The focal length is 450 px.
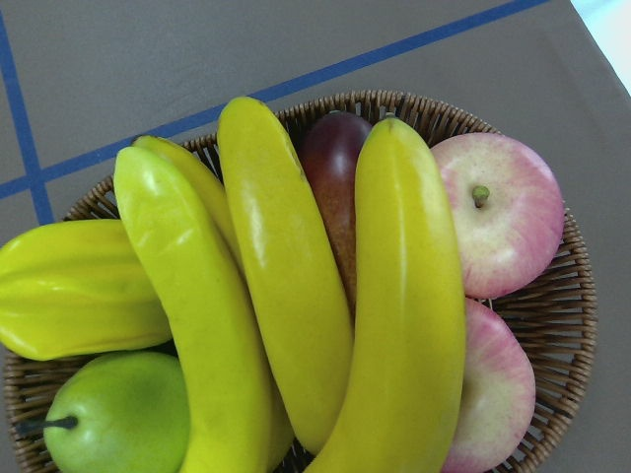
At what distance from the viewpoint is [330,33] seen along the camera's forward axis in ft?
1.090

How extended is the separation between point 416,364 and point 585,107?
25.6cm

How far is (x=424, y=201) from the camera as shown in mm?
179

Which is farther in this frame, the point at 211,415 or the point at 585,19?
the point at 585,19

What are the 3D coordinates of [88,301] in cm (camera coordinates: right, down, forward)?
(-10.1, 3.0, 20.3)

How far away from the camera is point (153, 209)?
19.9 centimetres

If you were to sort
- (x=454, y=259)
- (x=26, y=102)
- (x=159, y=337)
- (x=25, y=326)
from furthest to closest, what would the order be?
(x=26, y=102) > (x=159, y=337) > (x=25, y=326) > (x=454, y=259)

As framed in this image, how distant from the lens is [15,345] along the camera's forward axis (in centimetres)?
20.1

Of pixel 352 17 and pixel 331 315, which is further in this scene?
pixel 352 17

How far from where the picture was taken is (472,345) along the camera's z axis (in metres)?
0.202

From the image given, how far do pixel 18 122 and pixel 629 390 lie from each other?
435 mm

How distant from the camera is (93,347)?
0.212 m

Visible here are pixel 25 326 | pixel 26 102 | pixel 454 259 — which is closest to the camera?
pixel 454 259

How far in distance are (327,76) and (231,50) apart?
0.239 ft

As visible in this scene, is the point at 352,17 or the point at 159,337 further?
the point at 352,17

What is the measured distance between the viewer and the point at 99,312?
0.208 metres

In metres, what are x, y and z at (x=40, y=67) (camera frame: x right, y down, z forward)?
(-0.198, -0.120, 0.326)

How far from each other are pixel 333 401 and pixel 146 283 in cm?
10.2

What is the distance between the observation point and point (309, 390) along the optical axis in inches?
7.36

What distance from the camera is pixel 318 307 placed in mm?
190

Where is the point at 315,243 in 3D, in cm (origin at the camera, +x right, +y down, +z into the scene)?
(0.0, 0.4, 19.7)

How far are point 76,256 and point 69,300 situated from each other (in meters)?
0.021

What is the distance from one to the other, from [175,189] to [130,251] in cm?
4.3
